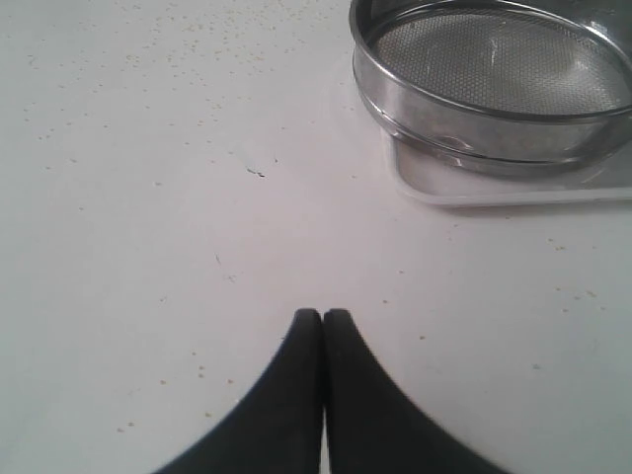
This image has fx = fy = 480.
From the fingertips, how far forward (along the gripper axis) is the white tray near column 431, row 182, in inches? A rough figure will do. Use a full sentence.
Looking down the gripper's axis, the fingertips are behind the white tray near column 431, row 182 by 8 in.
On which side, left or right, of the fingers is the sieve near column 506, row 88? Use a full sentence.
The side of the gripper that the sieve near column 506, row 88 is on is the right.
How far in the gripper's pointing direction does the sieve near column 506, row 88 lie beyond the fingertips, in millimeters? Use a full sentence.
Counting only the direction the gripper points, the sieve near column 506, row 88 is ahead of the jaw tips by 247 mm.
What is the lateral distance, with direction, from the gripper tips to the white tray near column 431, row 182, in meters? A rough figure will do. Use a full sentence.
For the fingers to line up with the white tray near column 431, row 182, the hand should shift 0.07 m to the right.
